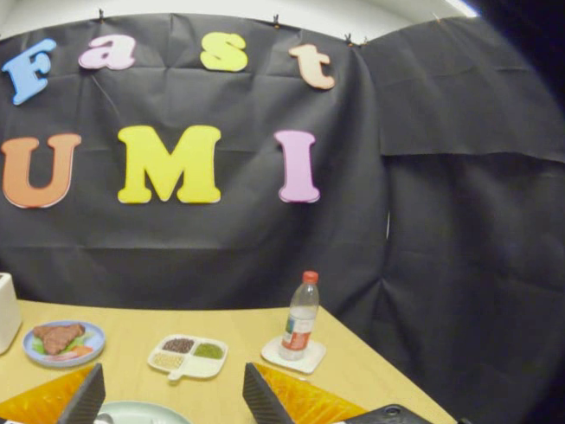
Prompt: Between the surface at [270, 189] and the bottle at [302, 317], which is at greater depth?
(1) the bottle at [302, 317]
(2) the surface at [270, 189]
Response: 2

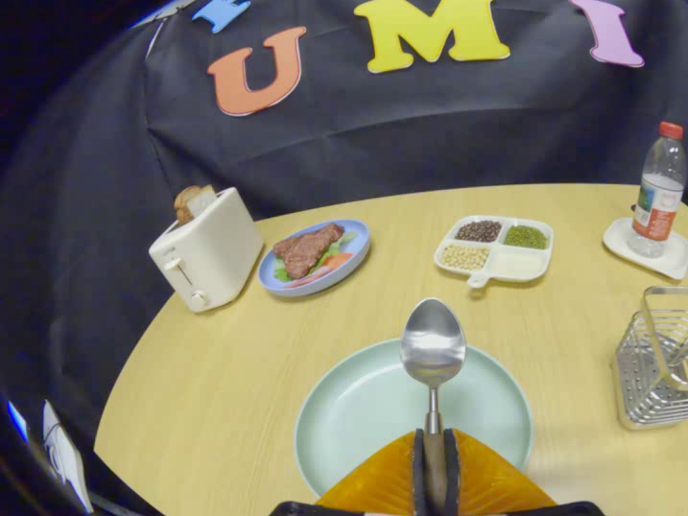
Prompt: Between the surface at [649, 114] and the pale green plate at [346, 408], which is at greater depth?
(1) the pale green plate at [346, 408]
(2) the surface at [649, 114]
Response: 2

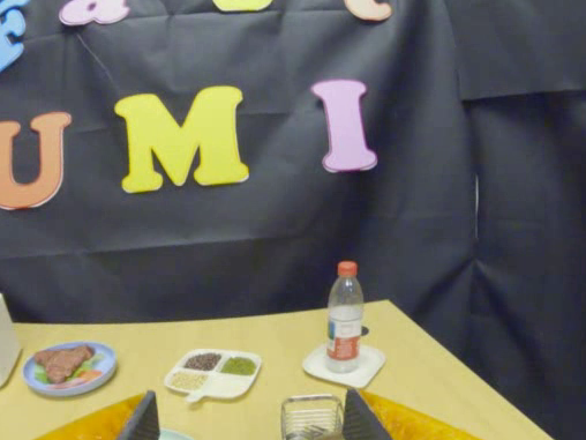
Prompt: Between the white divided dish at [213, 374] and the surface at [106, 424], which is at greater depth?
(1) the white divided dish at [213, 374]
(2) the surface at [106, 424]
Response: 1

